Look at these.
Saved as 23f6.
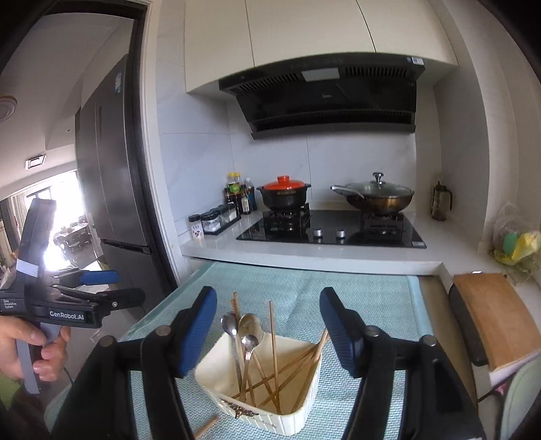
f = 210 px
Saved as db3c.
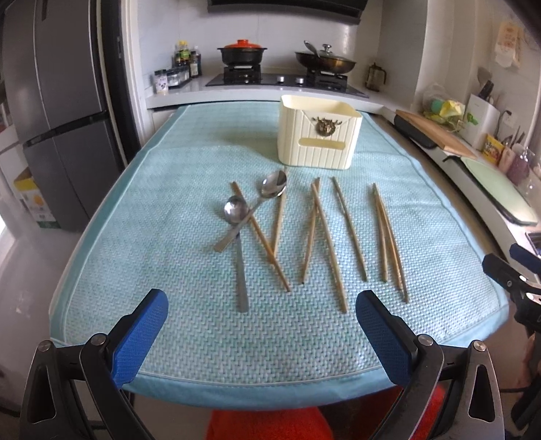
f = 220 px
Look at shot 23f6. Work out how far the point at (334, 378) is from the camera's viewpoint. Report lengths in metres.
0.315
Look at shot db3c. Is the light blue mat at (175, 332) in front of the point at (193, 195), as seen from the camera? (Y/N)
Y.
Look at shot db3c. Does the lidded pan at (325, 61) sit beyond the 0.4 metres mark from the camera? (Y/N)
Y.
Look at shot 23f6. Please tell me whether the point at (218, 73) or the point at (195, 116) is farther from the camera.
point at (195, 116)
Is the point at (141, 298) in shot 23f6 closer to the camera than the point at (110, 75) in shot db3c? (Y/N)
Y.
